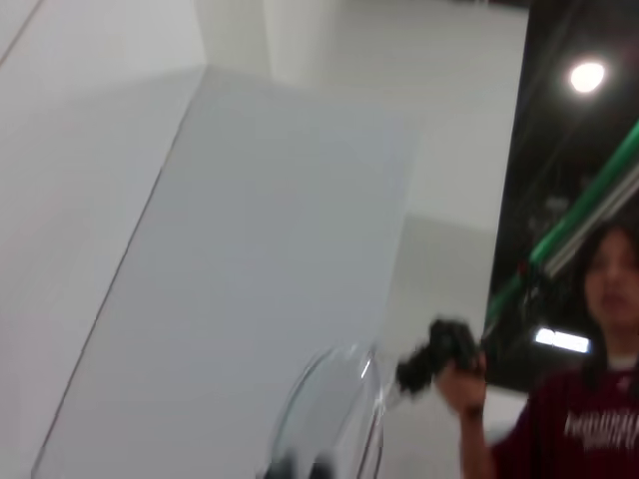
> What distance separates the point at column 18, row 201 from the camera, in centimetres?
62.9
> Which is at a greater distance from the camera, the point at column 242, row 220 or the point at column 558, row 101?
point at column 558, row 101
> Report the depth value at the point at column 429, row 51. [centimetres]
253.3
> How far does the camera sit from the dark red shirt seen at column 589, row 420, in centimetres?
103.4
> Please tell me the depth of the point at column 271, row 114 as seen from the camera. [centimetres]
105.0
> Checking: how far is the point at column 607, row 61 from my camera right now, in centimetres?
369.5
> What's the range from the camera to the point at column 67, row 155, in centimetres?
70.1
